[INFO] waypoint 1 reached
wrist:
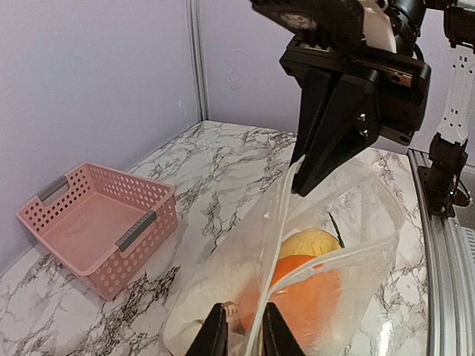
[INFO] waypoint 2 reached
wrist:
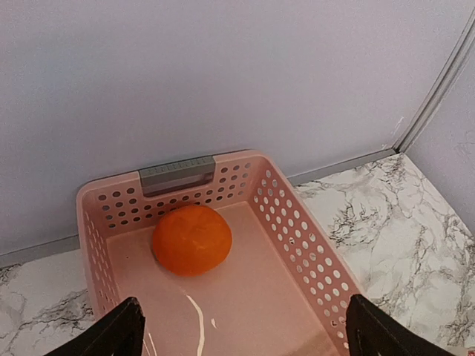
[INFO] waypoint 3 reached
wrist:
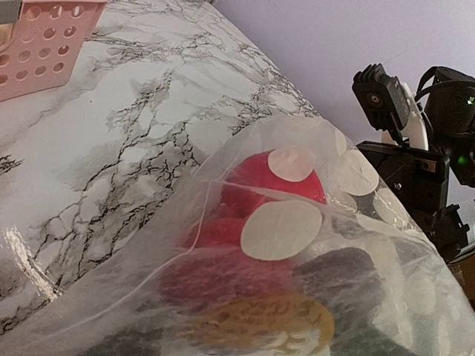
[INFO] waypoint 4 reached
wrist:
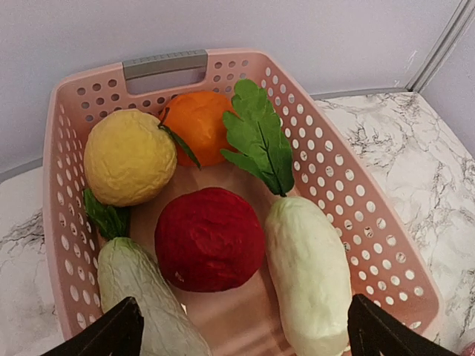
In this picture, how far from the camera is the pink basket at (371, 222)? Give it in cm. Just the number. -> 17.1
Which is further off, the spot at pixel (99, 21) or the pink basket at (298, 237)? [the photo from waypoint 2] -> pink basket at (298, 237)
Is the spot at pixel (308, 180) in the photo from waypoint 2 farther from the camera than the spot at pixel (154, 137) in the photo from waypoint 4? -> yes
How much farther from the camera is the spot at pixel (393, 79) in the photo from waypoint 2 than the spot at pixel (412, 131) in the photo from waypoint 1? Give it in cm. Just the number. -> 20.9
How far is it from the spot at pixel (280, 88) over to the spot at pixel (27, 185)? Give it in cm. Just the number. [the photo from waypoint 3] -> 45.3
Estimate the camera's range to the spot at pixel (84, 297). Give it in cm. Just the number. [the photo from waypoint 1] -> 31.3
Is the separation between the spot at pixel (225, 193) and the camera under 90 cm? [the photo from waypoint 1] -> yes
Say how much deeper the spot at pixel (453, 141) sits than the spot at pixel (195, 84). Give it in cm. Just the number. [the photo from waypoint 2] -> 25.5
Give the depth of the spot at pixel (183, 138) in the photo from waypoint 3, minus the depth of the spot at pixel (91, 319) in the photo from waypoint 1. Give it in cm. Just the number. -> -6.7
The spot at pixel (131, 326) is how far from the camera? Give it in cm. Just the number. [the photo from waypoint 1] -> 28.1
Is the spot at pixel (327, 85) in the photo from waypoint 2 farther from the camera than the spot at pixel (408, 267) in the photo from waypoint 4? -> yes
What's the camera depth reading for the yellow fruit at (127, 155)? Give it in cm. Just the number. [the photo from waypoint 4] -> 16.0
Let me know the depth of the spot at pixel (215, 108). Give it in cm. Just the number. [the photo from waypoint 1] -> 90.0
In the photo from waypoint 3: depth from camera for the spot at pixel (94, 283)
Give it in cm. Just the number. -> 10.7
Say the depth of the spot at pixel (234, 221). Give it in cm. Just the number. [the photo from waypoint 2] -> 31.5
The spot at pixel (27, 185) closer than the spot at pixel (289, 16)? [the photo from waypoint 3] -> yes
